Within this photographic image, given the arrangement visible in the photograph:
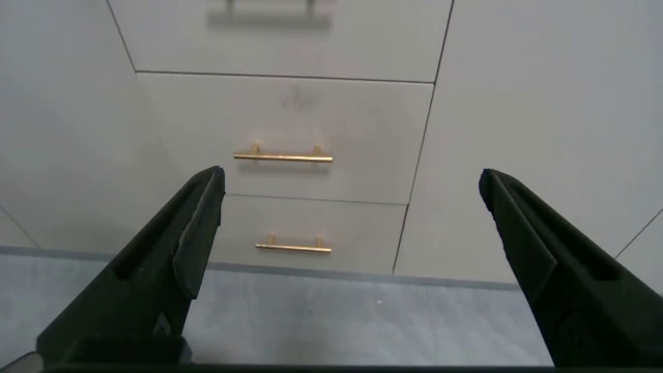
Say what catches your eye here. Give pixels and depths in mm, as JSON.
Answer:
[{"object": "level gold bar", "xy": [281, 156], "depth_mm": 532}]

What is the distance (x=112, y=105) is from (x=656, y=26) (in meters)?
0.708

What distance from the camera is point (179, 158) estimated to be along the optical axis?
0.571m

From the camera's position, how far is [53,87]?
492mm

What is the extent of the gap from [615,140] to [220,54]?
0.570 metres

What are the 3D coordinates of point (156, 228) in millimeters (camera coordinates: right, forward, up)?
(-45, 89, -12)

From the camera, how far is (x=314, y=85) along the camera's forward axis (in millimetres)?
460

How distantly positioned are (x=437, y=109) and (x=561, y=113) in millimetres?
170

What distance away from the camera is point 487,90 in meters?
0.447

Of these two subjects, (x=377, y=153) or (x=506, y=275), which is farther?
(x=506, y=275)

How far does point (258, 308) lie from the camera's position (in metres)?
0.740

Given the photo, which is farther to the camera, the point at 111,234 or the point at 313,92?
the point at 111,234

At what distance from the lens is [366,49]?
0.421 metres

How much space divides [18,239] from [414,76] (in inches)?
37.91

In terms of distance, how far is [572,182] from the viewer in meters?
0.548

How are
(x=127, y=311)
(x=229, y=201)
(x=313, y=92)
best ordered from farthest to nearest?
(x=229, y=201)
(x=313, y=92)
(x=127, y=311)

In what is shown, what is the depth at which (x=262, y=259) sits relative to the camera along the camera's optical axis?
789 mm

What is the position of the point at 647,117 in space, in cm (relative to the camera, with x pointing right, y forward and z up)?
(43.5, 45.7, 9.1)
